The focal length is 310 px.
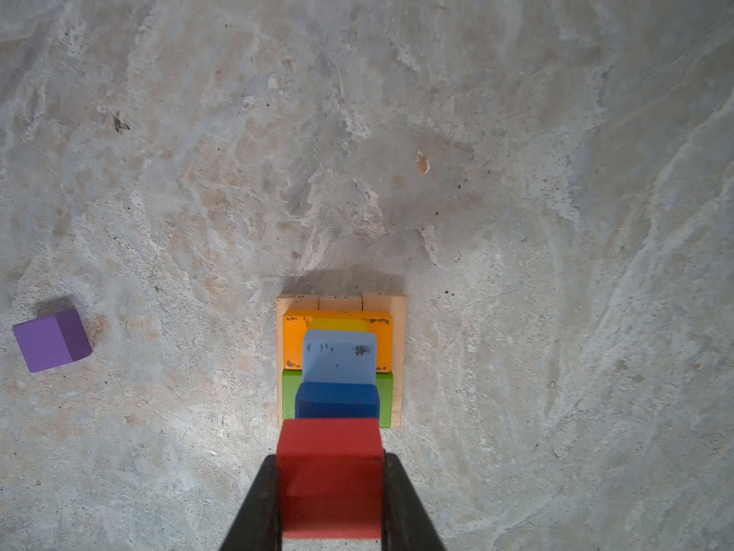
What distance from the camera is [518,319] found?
0.197 meters

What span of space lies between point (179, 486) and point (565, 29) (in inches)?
13.62

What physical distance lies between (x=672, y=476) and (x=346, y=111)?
0.295 meters

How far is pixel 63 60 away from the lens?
0.541ft

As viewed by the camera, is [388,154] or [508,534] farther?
[508,534]

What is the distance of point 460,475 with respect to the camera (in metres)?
0.205

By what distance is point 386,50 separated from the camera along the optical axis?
17.7 cm

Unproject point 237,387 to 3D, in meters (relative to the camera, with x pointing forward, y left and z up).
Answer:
(0.189, 0.085, -0.069)

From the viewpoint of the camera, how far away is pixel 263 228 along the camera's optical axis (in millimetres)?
181

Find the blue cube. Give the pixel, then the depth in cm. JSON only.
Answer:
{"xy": [338, 401], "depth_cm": 10.7}

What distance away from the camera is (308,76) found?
17.6 centimetres

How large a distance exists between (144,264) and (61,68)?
111 millimetres

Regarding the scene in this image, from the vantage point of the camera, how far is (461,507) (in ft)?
0.680

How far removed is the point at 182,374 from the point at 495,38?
0.844 ft

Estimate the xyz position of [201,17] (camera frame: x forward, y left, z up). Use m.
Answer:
(0.169, 0.091, 0.131)

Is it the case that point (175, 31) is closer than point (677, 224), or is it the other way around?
point (175, 31)

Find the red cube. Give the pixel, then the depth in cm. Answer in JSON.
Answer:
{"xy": [330, 472], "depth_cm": 8.3}

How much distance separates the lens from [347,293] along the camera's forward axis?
7.41 inches
